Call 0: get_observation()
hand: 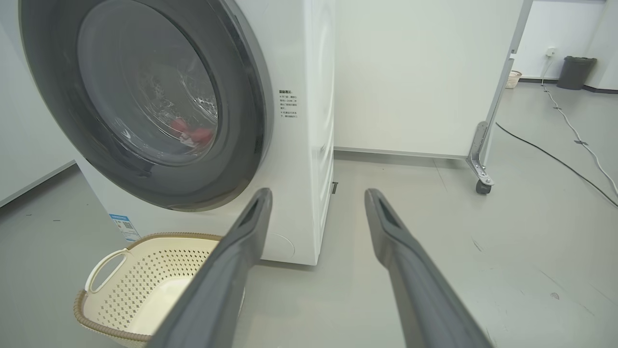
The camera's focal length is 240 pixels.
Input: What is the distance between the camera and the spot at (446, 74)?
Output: around 761 millimeters
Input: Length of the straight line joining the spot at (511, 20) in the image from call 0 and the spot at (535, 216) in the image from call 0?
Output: around 595 millimeters
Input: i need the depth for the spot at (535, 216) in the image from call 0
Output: around 714 millimeters
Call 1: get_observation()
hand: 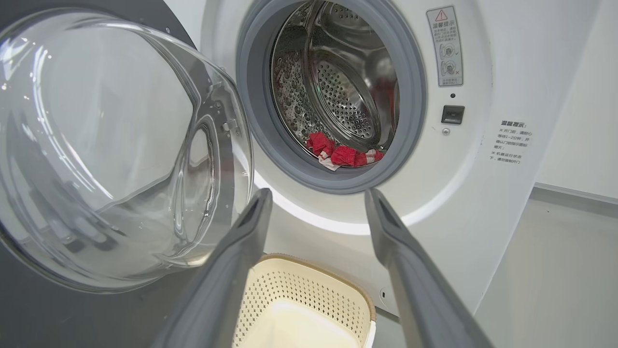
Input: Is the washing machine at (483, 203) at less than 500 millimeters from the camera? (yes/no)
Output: yes
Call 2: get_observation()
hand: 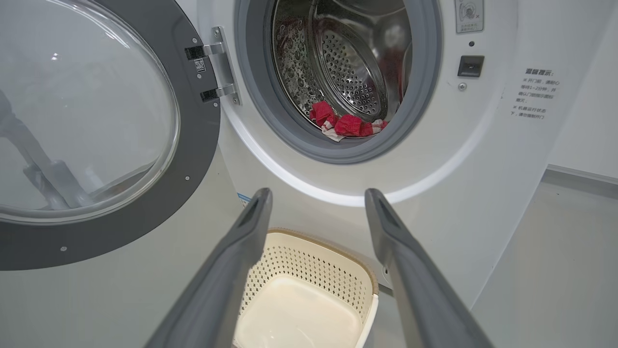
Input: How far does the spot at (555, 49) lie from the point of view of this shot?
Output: around 173 millimeters
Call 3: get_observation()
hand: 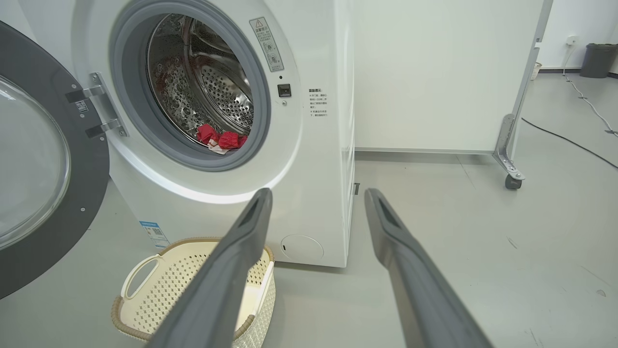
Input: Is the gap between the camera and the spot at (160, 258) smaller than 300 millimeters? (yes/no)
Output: no
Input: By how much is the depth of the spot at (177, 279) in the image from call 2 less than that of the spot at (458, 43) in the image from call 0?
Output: 149 millimeters
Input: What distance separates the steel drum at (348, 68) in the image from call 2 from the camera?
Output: around 637 millimeters
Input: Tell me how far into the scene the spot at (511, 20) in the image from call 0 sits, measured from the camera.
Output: around 645 millimeters
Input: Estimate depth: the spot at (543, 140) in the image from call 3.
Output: around 1031 millimeters
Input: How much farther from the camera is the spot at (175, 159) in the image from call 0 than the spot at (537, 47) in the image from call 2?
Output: 288 millimeters
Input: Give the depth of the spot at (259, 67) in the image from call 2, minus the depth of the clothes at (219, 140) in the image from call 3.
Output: -124 millimeters
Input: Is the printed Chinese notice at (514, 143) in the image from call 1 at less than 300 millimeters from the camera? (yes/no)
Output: yes
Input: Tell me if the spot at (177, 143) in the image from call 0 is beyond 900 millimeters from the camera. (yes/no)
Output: no
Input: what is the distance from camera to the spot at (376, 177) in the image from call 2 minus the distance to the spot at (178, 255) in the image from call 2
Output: around -267 millimeters
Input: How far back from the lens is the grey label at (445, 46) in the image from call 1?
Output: around 224 millimeters
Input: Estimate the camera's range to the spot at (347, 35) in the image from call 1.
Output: around 568 millimeters
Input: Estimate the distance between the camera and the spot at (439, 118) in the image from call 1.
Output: around 259 millimeters
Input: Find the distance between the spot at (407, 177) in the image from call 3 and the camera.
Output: around 895 millimeters
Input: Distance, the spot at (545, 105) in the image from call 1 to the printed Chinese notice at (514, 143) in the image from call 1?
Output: around 40 millimeters
